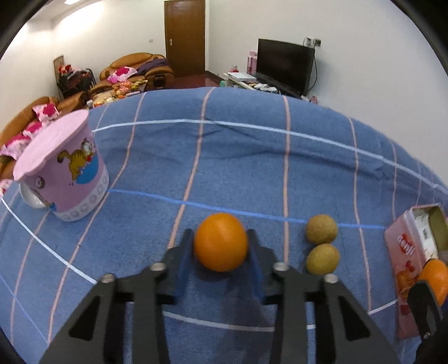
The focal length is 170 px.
**Question:** A sideways reach starts at the orange near (221, 245) and ends at the pink cartoon cup. Which image direction is that, left or right?
**Answer:** left

**Question:** If a sheet were pulled sideways across the picture so it covered the orange near (221, 245) before the pink cartoon cup, which side would it come from, right or left?
**Answer:** right

